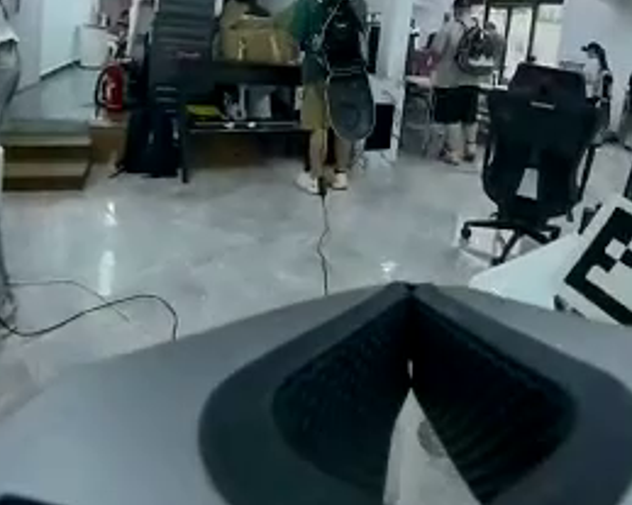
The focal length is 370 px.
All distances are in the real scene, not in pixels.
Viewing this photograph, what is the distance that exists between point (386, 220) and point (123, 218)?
5.049 feet

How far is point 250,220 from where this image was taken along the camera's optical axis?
2210mm

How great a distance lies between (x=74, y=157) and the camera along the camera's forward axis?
2475 mm

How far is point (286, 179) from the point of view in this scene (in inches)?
111.26

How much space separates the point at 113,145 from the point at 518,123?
8.986 ft

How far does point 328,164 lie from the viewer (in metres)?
2.72

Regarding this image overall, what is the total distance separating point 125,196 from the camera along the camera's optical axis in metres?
2.31

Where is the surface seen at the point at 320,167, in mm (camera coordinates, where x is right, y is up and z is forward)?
(24, 582, 2553)

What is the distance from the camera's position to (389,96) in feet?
9.64

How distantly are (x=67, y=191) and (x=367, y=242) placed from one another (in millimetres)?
1897

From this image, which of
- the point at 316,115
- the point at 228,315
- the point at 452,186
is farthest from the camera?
the point at 452,186

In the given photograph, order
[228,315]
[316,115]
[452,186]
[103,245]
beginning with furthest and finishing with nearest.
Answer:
[452,186] > [316,115] > [103,245] > [228,315]

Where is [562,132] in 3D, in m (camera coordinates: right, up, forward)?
(1.046, 0.448, 1.291)

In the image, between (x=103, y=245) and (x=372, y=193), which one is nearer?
(x=103, y=245)

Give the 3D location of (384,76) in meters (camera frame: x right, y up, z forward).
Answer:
(0.629, 1.669, 3.229)

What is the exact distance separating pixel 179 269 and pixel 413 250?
3.875 feet

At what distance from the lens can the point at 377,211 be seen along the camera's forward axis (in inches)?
95.89

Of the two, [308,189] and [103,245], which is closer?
[103,245]

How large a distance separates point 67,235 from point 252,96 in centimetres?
189.2

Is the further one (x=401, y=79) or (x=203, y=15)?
(x=401, y=79)

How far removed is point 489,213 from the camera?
2.45 metres

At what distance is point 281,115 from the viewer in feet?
10.49

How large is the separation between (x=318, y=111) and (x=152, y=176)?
129.3cm
